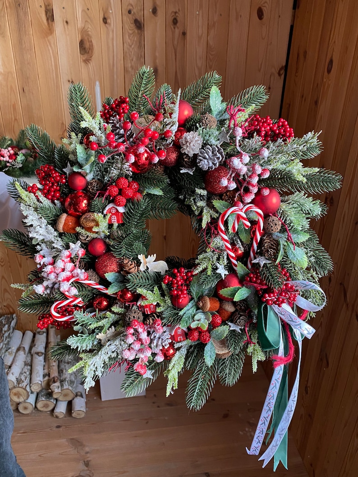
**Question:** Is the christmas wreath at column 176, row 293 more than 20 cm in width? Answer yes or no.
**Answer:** yes

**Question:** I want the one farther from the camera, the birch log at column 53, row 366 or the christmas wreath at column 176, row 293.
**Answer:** the birch log

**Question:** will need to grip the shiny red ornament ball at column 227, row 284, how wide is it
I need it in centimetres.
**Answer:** about 4.5 cm

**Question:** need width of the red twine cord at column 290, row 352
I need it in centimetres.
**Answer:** about 3.3 cm

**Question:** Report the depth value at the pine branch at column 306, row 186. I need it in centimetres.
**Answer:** about 82.8 cm

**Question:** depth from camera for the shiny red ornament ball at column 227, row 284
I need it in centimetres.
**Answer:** about 79.8 cm

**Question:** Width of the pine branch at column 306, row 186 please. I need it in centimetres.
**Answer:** about 4.0 cm

